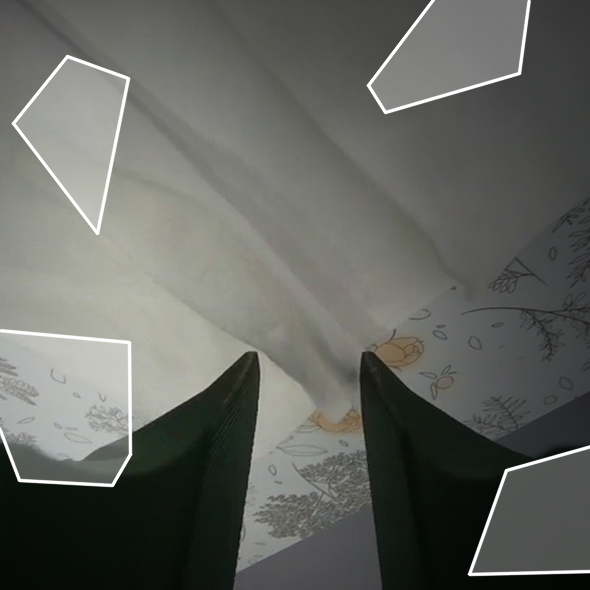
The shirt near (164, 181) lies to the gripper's left.
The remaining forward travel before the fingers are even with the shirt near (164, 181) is one inch.
